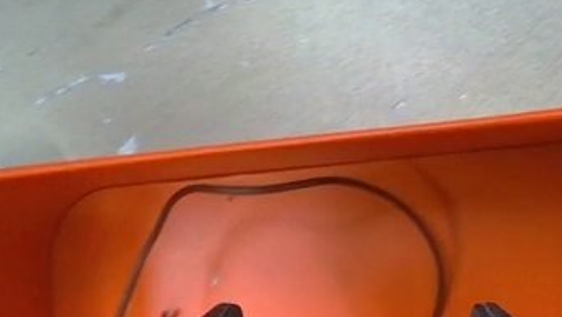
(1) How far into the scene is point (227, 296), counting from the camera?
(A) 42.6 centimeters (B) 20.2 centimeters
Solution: B
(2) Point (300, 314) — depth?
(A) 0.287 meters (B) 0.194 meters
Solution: B
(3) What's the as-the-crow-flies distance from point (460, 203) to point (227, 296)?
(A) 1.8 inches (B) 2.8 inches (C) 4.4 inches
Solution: B
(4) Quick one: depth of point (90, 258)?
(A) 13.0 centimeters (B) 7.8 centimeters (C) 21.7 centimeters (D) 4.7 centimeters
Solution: C
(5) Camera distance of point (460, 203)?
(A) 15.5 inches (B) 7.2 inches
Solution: B
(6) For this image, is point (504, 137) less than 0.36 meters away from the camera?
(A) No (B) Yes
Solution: B
